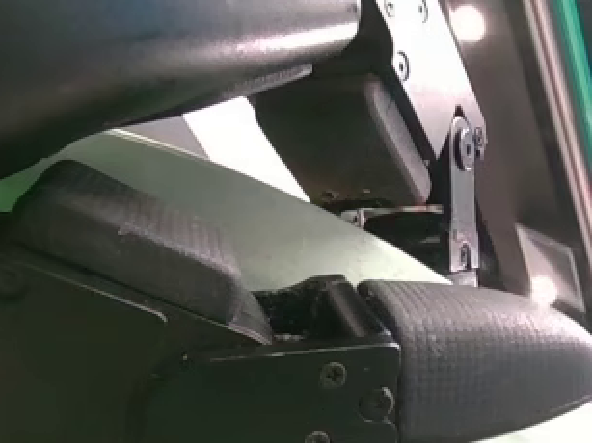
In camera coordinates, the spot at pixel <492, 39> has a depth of 3851mm.
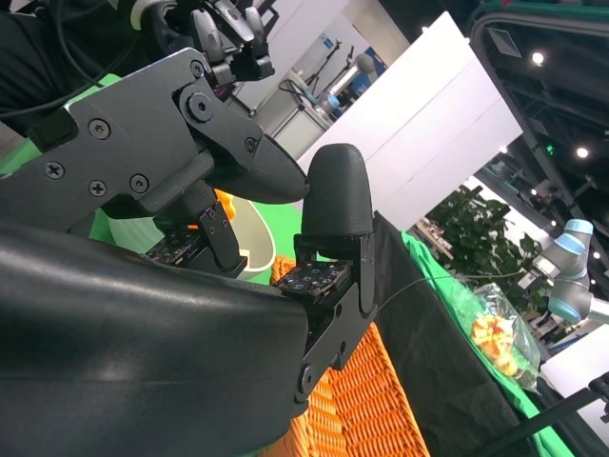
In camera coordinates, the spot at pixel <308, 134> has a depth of 2501mm.
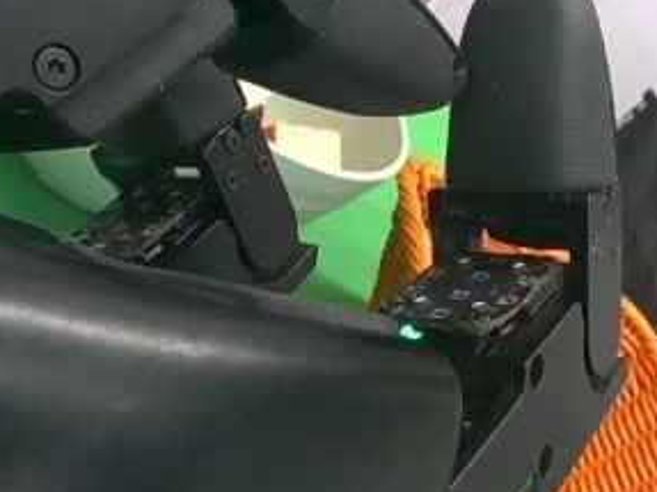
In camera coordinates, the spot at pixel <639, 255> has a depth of 1103mm.
